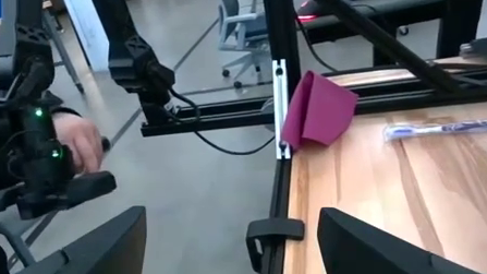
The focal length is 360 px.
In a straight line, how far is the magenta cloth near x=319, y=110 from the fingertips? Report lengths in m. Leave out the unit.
0.420

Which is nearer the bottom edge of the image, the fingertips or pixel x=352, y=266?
pixel x=352, y=266

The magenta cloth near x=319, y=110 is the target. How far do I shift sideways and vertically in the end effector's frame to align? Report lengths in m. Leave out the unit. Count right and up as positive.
0.155, -0.052

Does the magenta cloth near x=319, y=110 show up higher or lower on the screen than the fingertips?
higher

